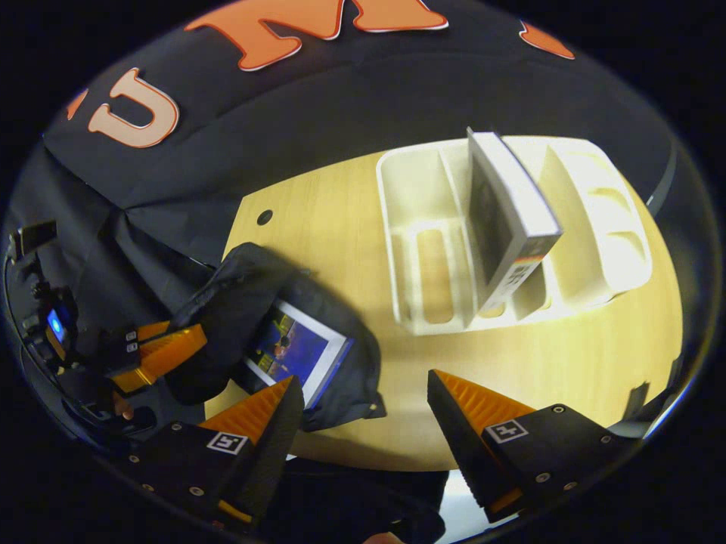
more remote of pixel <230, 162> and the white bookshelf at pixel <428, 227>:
Pixel <230, 162>.
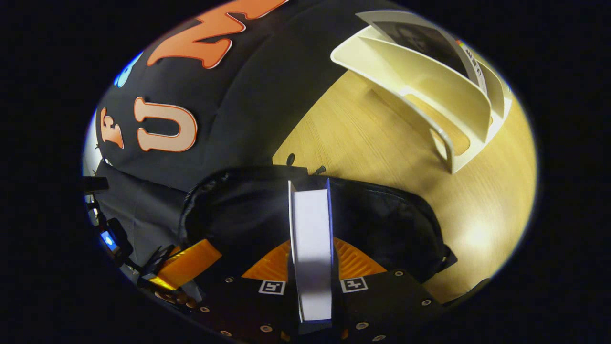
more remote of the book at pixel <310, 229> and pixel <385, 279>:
The book at pixel <310, 229>.
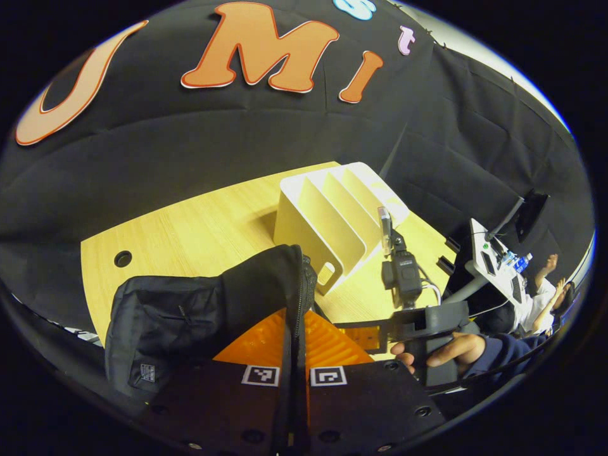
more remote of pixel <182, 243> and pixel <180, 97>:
Pixel <182, 243>.
